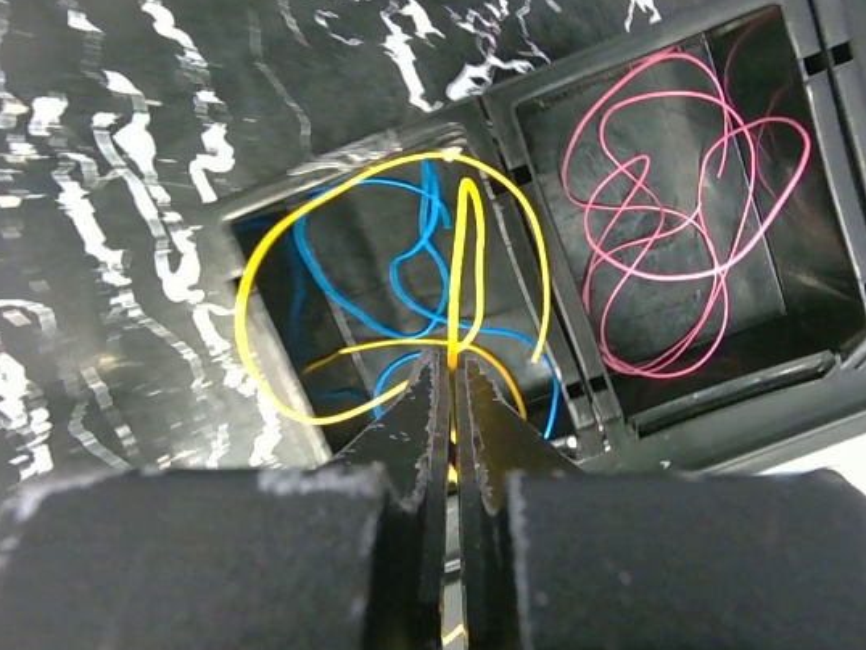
How far is the black compartment box at <810, 312> from me, looking through this camera?
(a) 30 cm
(b) 3 cm
(c) 14 cm
(d) 7 cm
-> a
Looking at the picture, what's the actual width of the black compartment box at <810, 312>?
(a) 11 cm
(b) 6 cm
-> a
